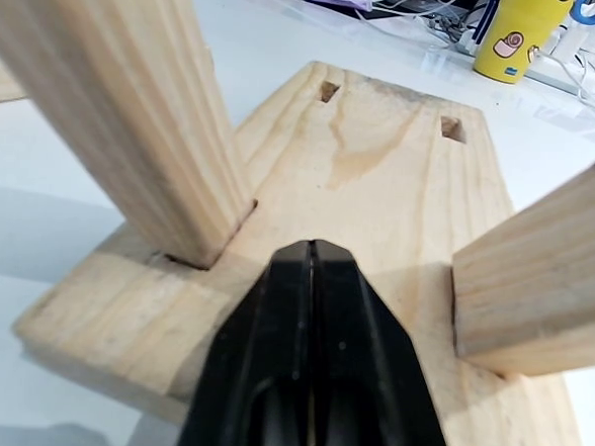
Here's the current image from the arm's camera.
### Of the spot at x=226, y=285 and the slotted seat board at x=379, y=174, which is a longer way from the camera?
The slotted seat board at x=379, y=174

### Please determine how far apart the spot at x=364, y=115 and the spot at x=262, y=145 are. Give it in centimeters.
6.7 cm

### What's the depth of the spot at x=262, y=145 in this frame in centimeters?
13.9 cm

### Of the spot at x=364, y=115 and the spot at x=230, y=205, which sits deeper in the scene?
The spot at x=364, y=115

### Find the distance between the spot at x=304, y=192 and the camera. Give it in centimeters.
12.2 cm

### Depth estimate for the spot at x=491, y=287, please. Give it in centimeters.
8.6 cm

